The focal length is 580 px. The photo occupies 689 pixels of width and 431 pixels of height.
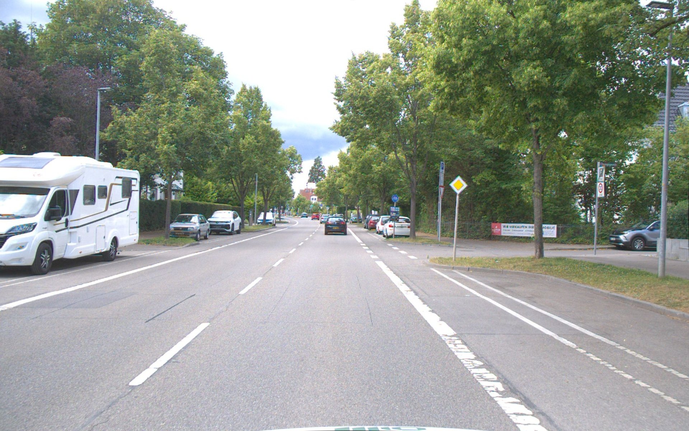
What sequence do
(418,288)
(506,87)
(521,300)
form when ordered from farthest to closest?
(506,87) > (418,288) > (521,300)

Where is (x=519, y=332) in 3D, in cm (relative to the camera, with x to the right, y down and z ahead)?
(226, 153, 776)

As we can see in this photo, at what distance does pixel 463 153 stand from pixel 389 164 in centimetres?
1953

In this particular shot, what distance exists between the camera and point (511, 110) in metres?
18.1

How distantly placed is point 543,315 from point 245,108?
4346 centimetres

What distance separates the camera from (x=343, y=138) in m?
35.3

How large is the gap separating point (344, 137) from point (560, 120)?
2006 cm

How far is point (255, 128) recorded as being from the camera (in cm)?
4875

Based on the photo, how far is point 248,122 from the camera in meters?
48.1

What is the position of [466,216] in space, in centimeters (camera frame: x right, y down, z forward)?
(833, 27, 4144)

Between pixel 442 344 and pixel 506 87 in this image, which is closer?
pixel 442 344

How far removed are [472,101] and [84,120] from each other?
812 inches

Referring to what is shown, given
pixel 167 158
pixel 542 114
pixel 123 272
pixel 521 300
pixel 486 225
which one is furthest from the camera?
pixel 486 225

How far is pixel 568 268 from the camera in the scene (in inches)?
639

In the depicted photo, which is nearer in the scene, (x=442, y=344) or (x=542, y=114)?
(x=442, y=344)

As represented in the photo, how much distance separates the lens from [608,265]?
53.5 feet

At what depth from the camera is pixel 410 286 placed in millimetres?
12841

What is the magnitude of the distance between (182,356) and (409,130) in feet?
84.8

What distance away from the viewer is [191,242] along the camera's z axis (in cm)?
2716

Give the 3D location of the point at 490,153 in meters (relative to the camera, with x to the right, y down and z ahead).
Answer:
(8.65, -3.40, 35.60)

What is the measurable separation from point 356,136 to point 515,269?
58.3ft

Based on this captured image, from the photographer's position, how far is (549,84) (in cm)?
1703

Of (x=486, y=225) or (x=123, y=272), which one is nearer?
(x=123, y=272)
